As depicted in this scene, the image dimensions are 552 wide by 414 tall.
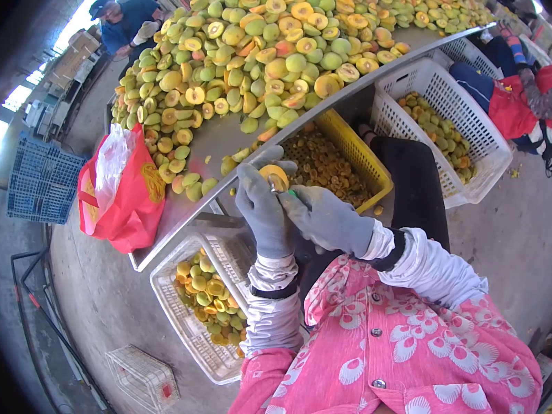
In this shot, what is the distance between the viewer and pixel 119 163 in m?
0.38

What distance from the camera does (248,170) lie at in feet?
0.84

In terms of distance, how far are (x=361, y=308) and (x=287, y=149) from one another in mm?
796

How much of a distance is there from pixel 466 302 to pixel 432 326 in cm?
5.6

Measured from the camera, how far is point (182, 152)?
0.60 m

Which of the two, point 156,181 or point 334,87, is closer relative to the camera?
point 334,87

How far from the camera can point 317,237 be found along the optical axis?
25.8 cm

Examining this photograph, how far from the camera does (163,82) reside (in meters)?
0.51

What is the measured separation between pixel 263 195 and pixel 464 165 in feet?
3.05

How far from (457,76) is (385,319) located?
92.2cm

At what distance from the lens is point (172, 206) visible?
62.0 cm

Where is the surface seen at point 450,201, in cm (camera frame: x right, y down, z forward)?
(62.5, -2.7, 57.5)

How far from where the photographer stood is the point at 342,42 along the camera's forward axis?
450mm

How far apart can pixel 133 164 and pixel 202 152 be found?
0.24 m

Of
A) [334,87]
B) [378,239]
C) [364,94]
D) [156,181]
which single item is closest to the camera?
[378,239]

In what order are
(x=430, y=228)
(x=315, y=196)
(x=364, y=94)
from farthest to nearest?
1. (x=364, y=94)
2. (x=430, y=228)
3. (x=315, y=196)

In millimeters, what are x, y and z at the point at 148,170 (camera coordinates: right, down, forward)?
(-369, -107, 524)

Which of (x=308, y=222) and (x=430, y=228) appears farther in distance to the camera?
(x=430, y=228)

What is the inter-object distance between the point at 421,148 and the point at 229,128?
1.695 feet

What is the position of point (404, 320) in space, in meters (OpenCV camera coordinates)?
(0.168, 0.152, 0.215)

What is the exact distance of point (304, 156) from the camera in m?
0.92

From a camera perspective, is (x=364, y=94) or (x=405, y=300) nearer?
(x=405, y=300)

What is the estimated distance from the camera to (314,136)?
3.010 ft
